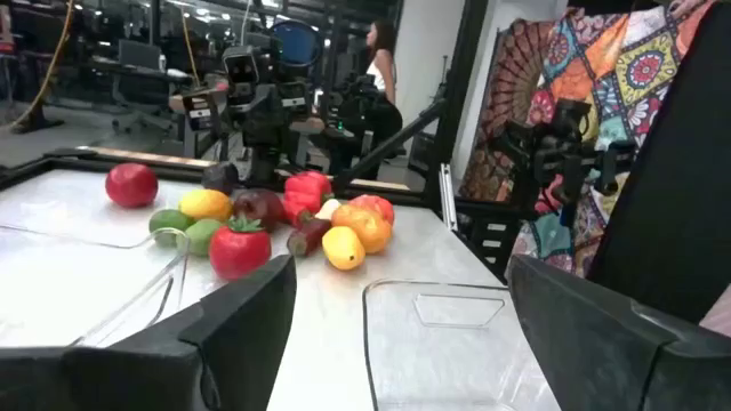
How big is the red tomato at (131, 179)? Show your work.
Physical span ≈ 6.6 cm
Edges: (131, 163), (131, 207)
Span in the image = 207 - 163 = 44 px
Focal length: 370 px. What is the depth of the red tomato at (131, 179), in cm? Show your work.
Depth = focal length * physical span / span in the image = 370 * 6.6 / 44 = 55.5 cm
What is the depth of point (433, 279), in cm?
52.5
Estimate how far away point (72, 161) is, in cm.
67.4
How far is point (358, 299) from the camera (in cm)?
44.1
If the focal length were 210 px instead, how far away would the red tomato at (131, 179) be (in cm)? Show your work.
Depth = focal length * physical span / span in the image = 210 * 6.6 / 44 = 31.5 cm
